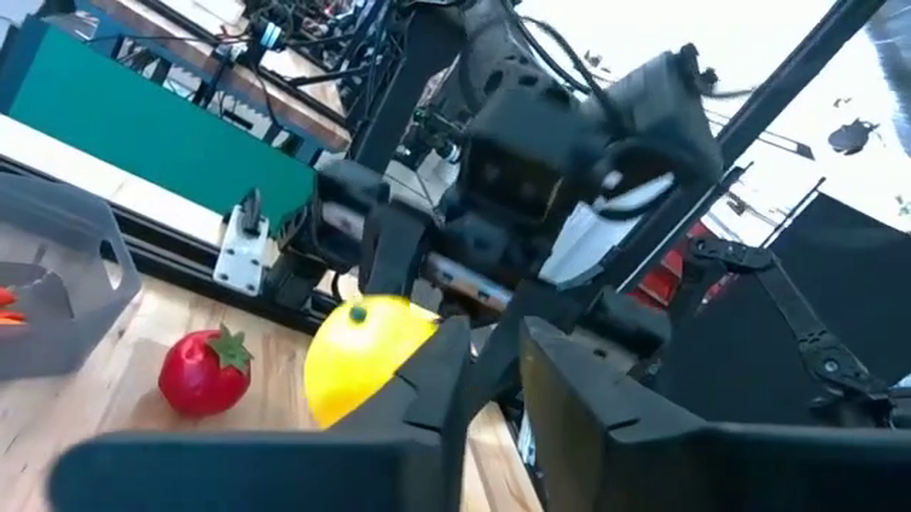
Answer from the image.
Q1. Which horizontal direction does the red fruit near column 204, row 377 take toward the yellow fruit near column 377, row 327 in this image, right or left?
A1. Right.

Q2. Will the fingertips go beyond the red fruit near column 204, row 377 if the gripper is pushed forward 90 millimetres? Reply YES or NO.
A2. NO.

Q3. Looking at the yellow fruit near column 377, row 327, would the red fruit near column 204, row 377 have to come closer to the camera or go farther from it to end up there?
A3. Closer.

